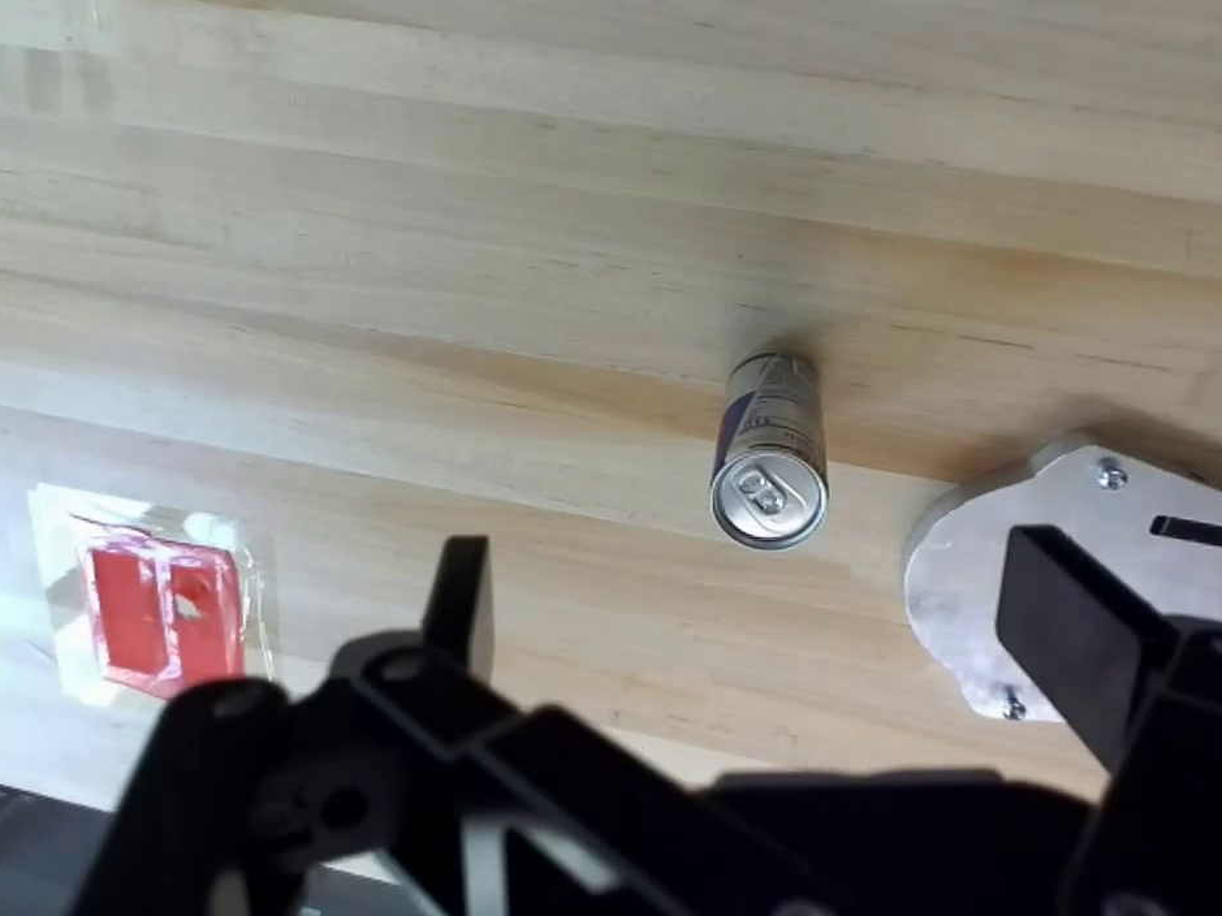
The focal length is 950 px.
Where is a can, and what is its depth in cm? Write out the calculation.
Position in the image: (769, 489)
Endpoints: (716, 451), (824, 451)
Span in the image = 824 - 716 = 108 px
True span: about 5.0 cm
Depth = focal length * true span / span in the image = 950 * 5.0 / 108 = 44.0 cm
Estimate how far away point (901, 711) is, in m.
0.623
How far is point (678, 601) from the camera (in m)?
0.626
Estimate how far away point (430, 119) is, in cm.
52.8
